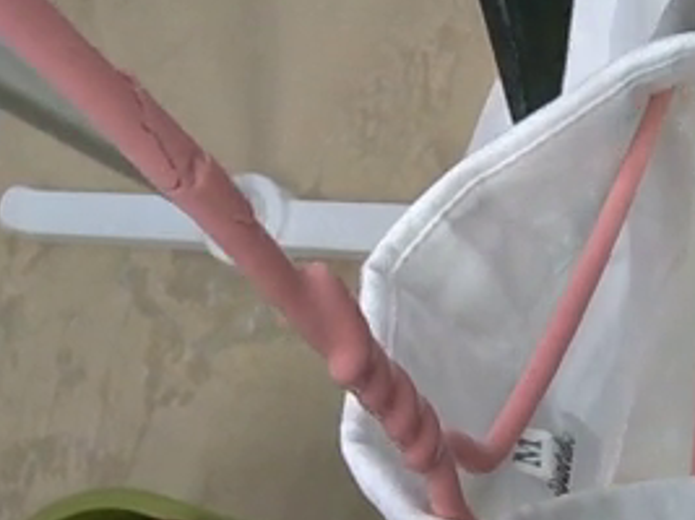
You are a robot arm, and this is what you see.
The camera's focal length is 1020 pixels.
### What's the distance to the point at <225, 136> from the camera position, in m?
approximately 0.693 m

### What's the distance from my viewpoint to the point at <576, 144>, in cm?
approximately 17.3 cm

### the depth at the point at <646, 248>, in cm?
approximately 18.5 cm

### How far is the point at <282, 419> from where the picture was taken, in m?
approximately 0.608 m

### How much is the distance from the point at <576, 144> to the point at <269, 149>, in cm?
approximately 51.0 cm

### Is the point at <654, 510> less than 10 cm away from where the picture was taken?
nope

